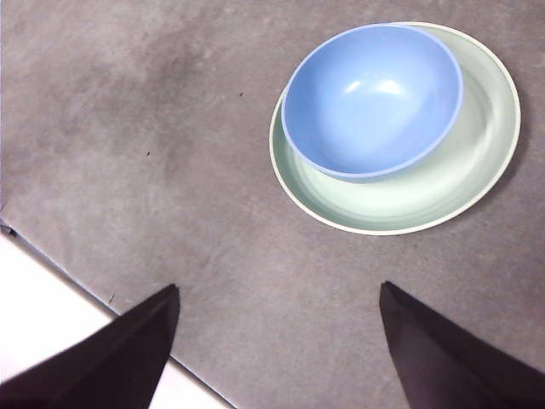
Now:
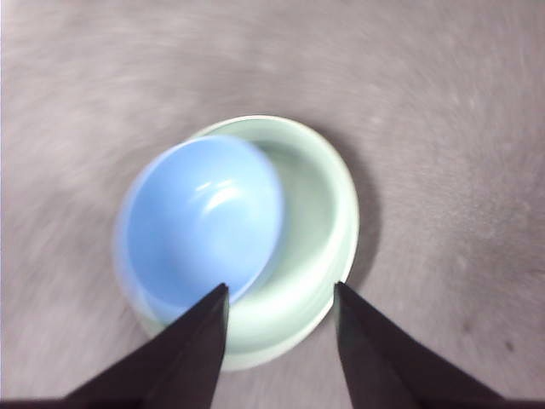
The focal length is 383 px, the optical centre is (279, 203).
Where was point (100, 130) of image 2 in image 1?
[136, 20]
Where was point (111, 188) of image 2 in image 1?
[143, 63]
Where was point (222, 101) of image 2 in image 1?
out of view
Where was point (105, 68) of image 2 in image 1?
out of view
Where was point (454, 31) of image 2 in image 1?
out of view
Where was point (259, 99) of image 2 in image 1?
out of view
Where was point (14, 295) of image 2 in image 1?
[51, 144]
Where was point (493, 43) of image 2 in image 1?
out of view
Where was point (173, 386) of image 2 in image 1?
on the gripper
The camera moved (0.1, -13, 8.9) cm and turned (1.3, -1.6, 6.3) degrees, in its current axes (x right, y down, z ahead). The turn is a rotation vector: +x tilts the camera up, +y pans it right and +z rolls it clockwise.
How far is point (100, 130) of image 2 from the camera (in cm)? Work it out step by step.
Match in image 1: (136, 20)
Lens distortion: small
Without the rotation = (136, 20) rotated by (-1.3, 1.6, -6.3) degrees = (131, 48)
Shift in y = 48 - 130 = -82 px
Pixels from centre = 48 - 203 = -155 px
Depth = (focal length * move down - pixels from centre * move ahead) / shift = (383 * (-13) - (-155) * 8.9) / (-82) = (-4979 - (-1379.5)) / (-82) = -3599.5 / (-82) = 43.9 cm
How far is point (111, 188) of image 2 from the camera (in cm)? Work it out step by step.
Match in image 1: (143, 63)
Lens distortion: small
Without the rotation = (143, 63) rotated by (-1.3, 1.6, -6.3) degrees = (142, 89)
Shift in y = 89 - 188 = -99 px
Pixels from centre = 89 - 203 = -114 px
Depth = (focal length * move down - pixels from centre * move ahead) / shift = (383 * (-13) - (-114) * 8.9) / (-99) = (-4979 - (-1014.6)) / (-99) = -3964.4 / (-99) = 40.0 cm
